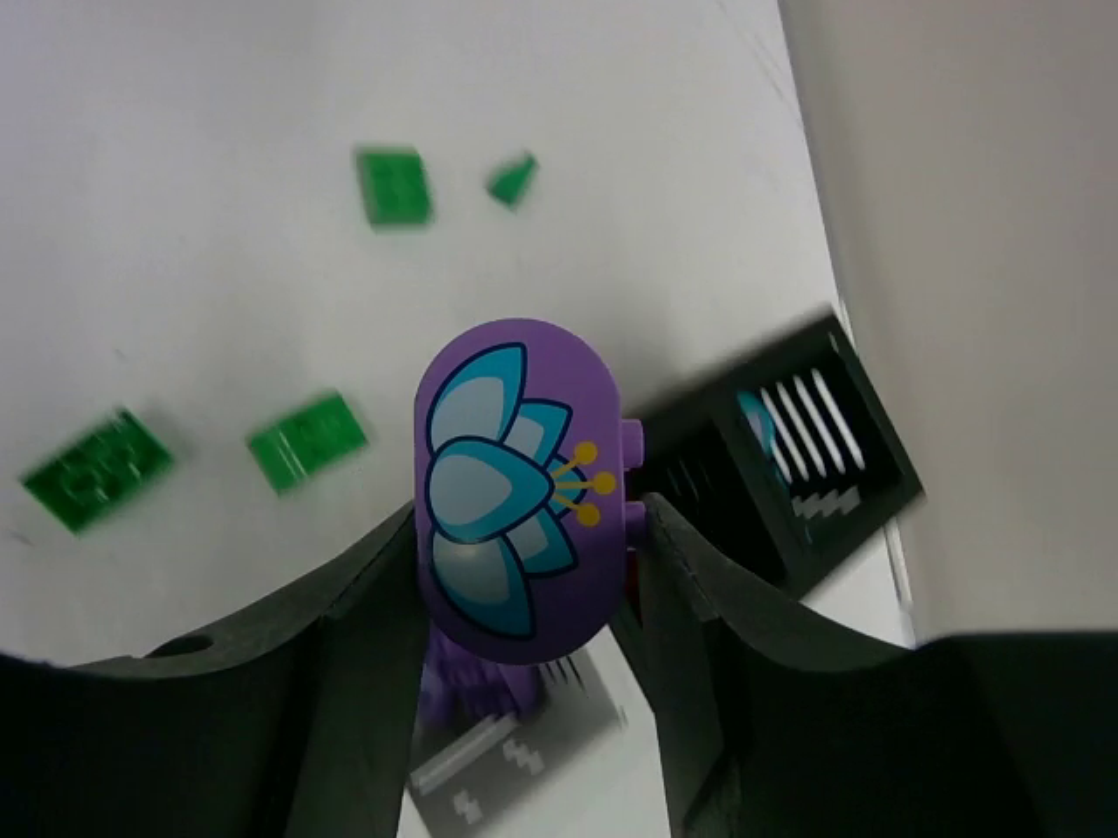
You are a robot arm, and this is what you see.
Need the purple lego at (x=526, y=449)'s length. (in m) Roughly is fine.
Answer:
0.06
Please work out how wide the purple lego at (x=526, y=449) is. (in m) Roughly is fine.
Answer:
0.04
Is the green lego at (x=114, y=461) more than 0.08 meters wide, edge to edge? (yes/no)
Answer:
No.
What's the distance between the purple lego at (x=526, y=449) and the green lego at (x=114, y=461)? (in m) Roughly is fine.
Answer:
0.24
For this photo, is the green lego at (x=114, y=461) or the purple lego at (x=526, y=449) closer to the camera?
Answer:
purple lego
